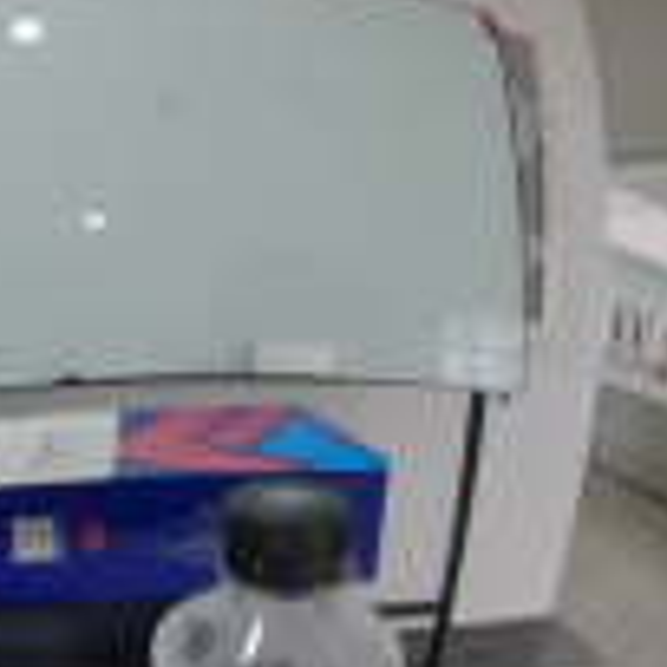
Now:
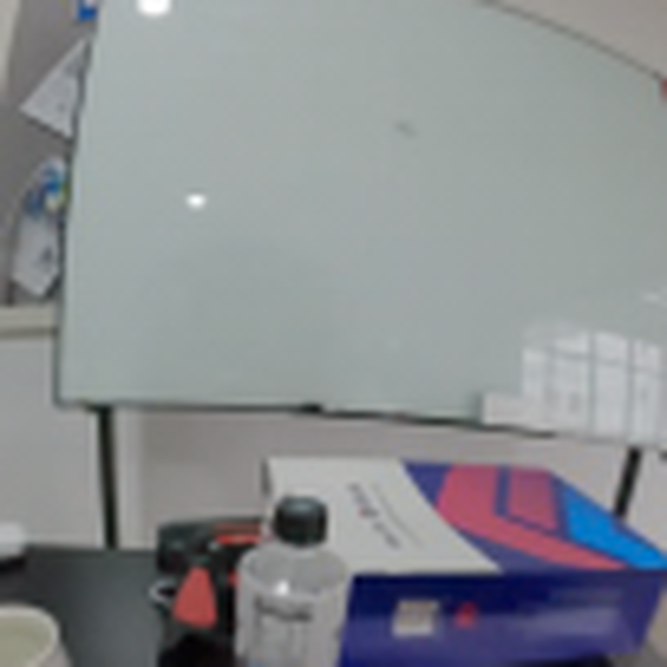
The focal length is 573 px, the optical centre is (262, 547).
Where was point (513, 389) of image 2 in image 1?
[292, 339]
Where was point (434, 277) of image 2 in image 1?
[198, 238]
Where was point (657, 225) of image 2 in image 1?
[469, 155]
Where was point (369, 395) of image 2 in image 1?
[136, 362]
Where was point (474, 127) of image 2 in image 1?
[243, 87]
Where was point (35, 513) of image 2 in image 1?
out of view
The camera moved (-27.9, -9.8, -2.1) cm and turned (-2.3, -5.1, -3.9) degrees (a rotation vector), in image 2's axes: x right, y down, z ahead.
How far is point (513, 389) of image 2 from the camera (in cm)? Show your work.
Match in image 1: (292, 339)
Lens distortion: too large to triangulate
Depth ~ 90.7 cm
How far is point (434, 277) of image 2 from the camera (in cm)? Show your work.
Match in image 1: (198, 238)
Lens distortion: too large to triangulate
Depth ~ 83.8 cm
